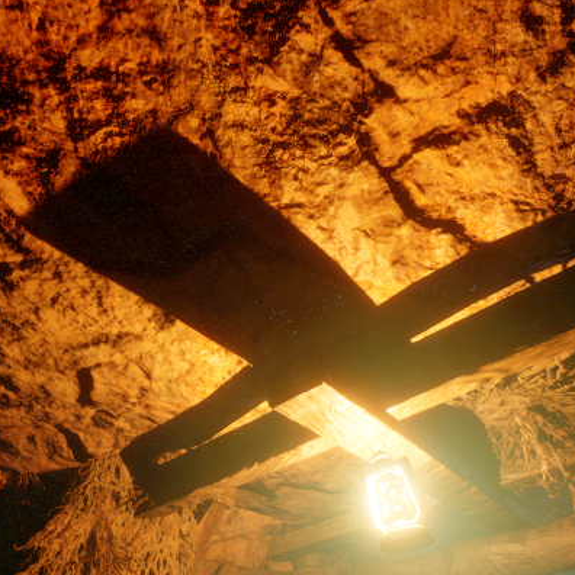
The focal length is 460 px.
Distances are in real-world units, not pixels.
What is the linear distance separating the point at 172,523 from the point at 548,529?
2.90m

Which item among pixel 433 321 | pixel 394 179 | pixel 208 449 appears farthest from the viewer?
pixel 208 449

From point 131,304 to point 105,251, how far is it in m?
0.36

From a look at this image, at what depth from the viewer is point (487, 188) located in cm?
191

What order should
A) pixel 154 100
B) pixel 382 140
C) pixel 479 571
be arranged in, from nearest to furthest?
pixel 154 100
pixel 382 140
pixel 479 571

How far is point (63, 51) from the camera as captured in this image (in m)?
1.19

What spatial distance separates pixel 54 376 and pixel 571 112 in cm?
250

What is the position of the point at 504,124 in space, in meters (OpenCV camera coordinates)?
(0.74, -0.55, 1.73)

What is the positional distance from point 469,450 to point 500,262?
85.4 inches

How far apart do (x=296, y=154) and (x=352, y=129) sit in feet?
0.62

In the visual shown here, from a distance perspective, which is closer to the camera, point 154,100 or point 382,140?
point 154,100

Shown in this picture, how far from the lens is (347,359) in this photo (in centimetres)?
262

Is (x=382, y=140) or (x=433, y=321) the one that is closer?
(x=382, y=140)

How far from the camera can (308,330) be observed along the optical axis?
239 centimetres

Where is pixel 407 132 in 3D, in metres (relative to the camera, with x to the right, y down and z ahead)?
(0.40, -0.52, 1.67)

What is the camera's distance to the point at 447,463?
2818 millimetres

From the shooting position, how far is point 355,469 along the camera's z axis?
12.7ft

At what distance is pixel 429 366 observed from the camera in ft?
7.38

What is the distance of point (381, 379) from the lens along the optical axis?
2357mm

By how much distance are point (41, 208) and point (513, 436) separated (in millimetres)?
3370

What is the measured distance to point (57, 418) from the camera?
256 centimetres

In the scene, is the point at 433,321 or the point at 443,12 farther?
the point at 433,321

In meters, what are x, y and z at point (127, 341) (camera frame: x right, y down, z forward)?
(-0.81, 0.28, 2.25)
